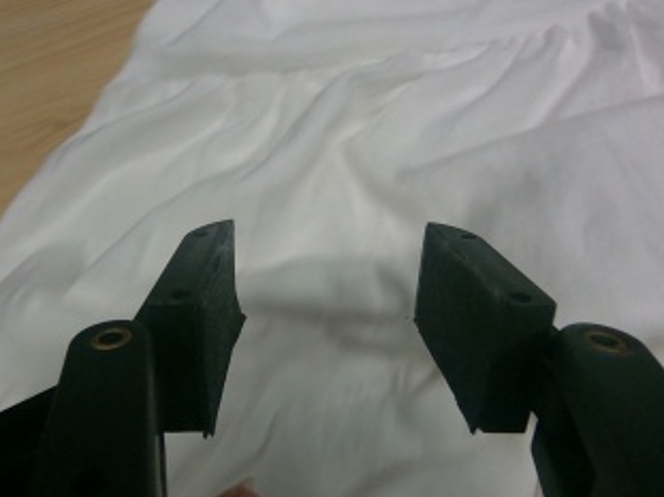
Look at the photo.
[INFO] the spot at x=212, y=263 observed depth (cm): 8.8
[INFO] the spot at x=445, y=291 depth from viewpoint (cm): 9.6
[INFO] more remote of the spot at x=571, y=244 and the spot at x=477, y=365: spot at x=571, y=244
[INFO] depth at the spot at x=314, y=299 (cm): 18.9
